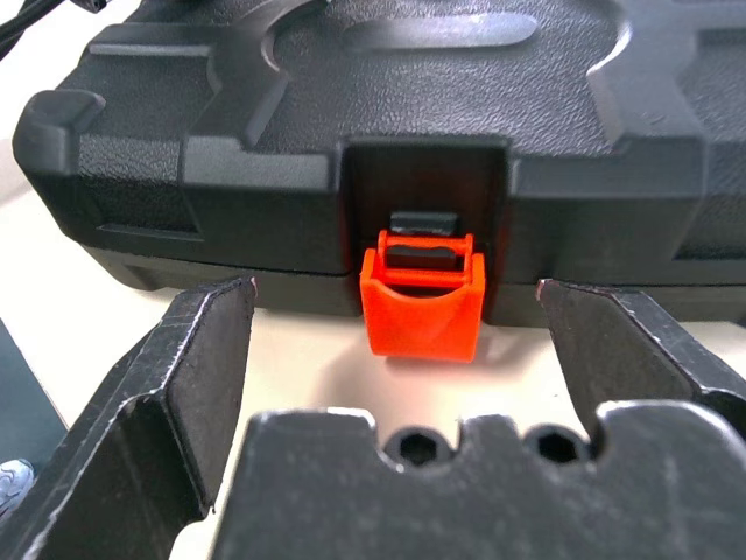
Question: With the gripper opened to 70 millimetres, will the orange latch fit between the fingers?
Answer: yes

